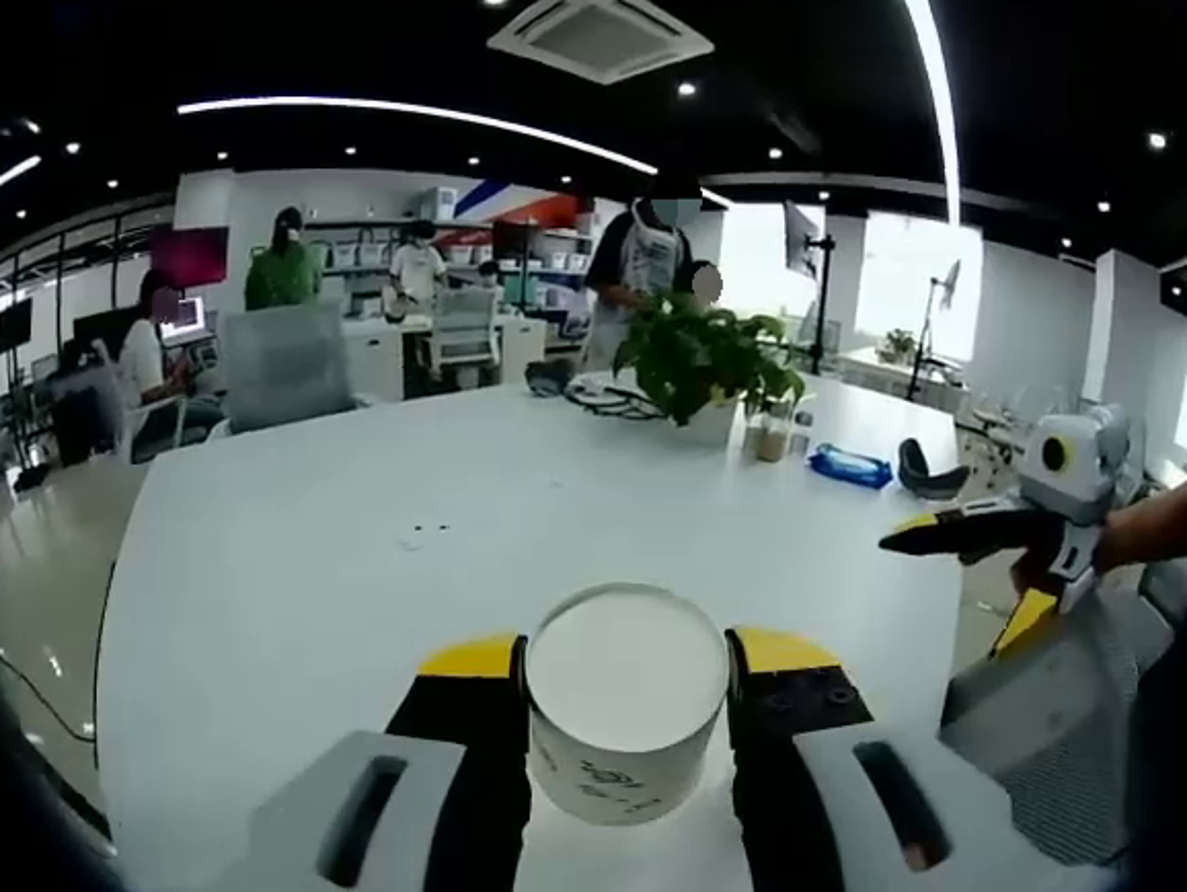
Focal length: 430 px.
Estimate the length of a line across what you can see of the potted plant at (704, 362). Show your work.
Actual size ≈ 36.1 cm
Edges: (628, 330), (794, 401)
Size in pixels = √((794 − 628)² + (401 − 330)²) = 181 px
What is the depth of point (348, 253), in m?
3.724
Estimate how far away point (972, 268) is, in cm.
364.0
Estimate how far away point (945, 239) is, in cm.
387.0
